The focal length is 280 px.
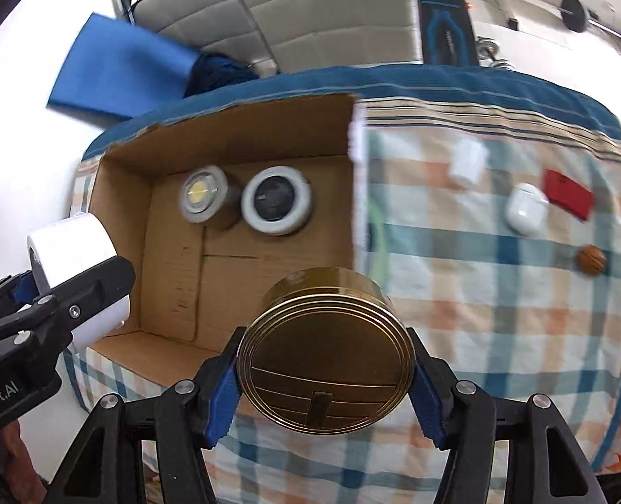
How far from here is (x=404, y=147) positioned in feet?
0.855

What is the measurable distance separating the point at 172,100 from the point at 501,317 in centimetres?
93.3

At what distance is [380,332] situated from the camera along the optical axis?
0.287ft

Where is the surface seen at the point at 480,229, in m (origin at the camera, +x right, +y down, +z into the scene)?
(0.167, -0.024, 0.236)

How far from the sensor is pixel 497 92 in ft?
0.705

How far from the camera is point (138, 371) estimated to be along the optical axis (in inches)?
8.89

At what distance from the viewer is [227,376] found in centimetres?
8.2

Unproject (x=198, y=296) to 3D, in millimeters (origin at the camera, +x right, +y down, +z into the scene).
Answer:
(-140, 54, 323)

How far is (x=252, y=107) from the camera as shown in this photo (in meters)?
0.211

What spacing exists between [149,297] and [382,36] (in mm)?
752

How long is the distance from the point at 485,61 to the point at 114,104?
4.643ft

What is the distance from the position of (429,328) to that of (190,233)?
0.981 feet

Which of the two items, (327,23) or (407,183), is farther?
(327,23)

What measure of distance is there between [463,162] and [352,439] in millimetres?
321

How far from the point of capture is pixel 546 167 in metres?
0.202

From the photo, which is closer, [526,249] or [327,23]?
[526,249]

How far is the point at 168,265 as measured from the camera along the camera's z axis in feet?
1.111

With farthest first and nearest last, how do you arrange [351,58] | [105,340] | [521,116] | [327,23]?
[351,58]
[327,23]
[105,340]
[521,116]

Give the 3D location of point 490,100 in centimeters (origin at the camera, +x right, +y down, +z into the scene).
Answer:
(19.2, -16.7, 21.9)

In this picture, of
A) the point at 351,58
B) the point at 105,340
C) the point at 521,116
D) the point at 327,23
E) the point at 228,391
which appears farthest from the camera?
the point at 351,58

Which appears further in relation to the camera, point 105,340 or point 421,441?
point 105,340

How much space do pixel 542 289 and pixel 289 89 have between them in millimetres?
367

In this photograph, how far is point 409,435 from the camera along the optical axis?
0.782 feet
